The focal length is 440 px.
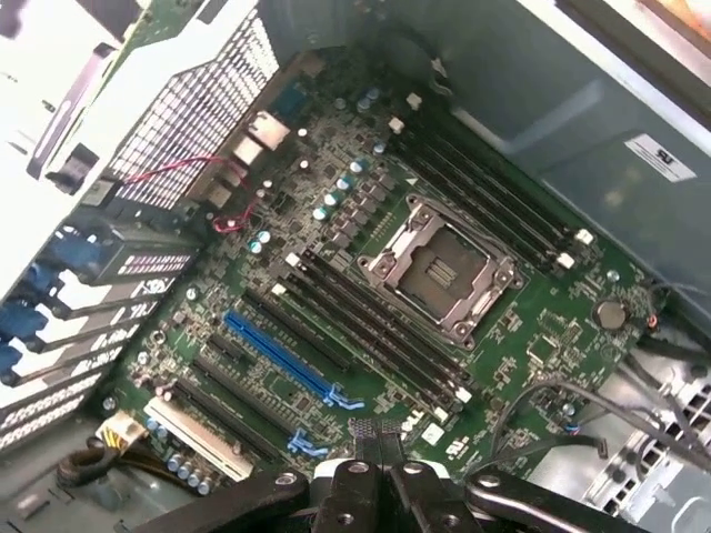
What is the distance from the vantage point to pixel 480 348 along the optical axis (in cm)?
31.2

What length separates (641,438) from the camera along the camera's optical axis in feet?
1.06

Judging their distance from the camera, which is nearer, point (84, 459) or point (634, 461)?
point (84, 459)

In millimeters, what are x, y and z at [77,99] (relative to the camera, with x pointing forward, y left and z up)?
(247, 158, 98)

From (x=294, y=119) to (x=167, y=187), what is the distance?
105 millimetres

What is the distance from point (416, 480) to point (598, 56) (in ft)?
0.53

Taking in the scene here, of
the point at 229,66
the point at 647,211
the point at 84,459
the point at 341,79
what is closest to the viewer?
the point at 229,66

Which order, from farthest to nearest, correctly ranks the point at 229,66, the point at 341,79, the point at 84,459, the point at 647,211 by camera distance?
the point at 341,79 > the point at 84,459 > the point at 647,211 > the point at 229,66

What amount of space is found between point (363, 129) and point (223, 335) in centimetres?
17.7

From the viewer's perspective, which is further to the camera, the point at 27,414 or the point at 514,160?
the point at 514,160

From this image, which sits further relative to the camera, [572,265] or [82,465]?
[572,265]

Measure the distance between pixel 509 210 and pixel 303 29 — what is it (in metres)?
0.18

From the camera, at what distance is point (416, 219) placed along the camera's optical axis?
304mm

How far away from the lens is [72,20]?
0.32 metres

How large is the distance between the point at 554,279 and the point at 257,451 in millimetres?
244

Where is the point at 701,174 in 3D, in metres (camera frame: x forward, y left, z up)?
(0.190, -0.152, 0.042)

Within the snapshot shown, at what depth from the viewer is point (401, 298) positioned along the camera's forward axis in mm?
309

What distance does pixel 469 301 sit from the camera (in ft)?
1.00

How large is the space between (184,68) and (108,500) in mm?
256

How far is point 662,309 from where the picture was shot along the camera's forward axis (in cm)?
32.4

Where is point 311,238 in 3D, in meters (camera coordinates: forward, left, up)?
(0.310, 0.030, 0.024)

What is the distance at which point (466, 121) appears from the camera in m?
0.30

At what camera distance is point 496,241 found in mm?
304
